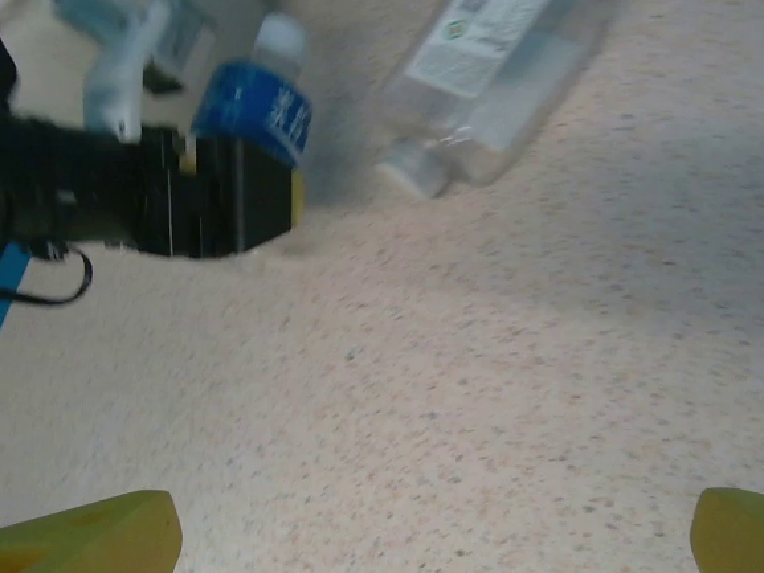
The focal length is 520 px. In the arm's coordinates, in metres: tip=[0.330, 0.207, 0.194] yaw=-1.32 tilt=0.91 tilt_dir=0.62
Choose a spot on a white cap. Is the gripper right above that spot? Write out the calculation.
White cap: at (411, 164)
Where the gripper would land: (594, 517)
Gap right in the picture ≈ -0.076 m
Gap up in the picture ≈ 0.197 m
Picture right, in the arm's axes = (cos(yaw), sin(yaw)) = (cos(-1.32), sin(-1.32)) = (0.248, -0.969)
Picture up, in the arm's axes = (-sin(yaw), cos(yaw)) = (0.969, 0.248)
Move = gap right × picture right + gap up × picture up = -0.076 × (0.248, -0.969) + 0.197 × (0.969, 0.248) = (0.172, 0.122) m
Goal = tip + move = (0.330, 0.207) + (0.172, 0.122) = (0.502, 0.329) m
Distance to move = √(0.172² + 0.122²) = 0.211 m
Lined up (within 0.02 m)? 0.211 ≥ 0.02, so no
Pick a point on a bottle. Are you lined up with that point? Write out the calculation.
Bottle: at (493, 65)
Where the gripper would land: (594, 517)
Gap right in the picture ≈ -0.018 m
Gap up in the picture ≈ 0.236 m
Picture right, in the arm's axes = (cos(yaw), sin(yaw)) = (cos(-1.32), sin(-1.32)) = (0.248, -0.969)
Picture up, in the arm's axes = (-sin(yaw), cos(yaw)) = (0.969, 0.248)
Move = gap right × picture right + gap up × picture up = -0.018 × (0.248, -0.969) + 0.236 × (0.969, 0.248) = (0.224, 0.076) m
Goal = tip + move = (0.330, 0.207) + (0.224, 0.076) = (0.554, 0.283) m
Distance to move = √(0.224² + 0.076²) = 0.237 m
Lined up (within 0.02 m)? 0.237 ≥ 0.02, so no
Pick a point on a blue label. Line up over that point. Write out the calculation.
Blue label: at (252, 105)
Where the gripper would land: (594, 517)
Gap right in the picture ≈ -0.146 m
Gap up in the picture ≈ 0.220 m
Picture right, in the arm's axes = (cos(yaw), sin(yaw)) = (cos(-1.32), sin(-1.32)) = (0.248, -0.969)
Picture up, in the arm's axes = (-sin(yaw), cos(yaw)) = (0.969, 0.248)
Move = gap right × picture right + gap up × picture up = -0.146 × (0.248, -0.969) + 0.220 × (0.969, 0.248) = (0.177, 0.196) m
Goal = tip + move = (0.330, 0.207) + (0.177, 0.196) = (0.507, 0.403) m
Distance to move = √(0.177² + 0.196²) = 0.264 m
Lined up before the move (within 0.02 m)? 0.264 ≥ 0.02, so no
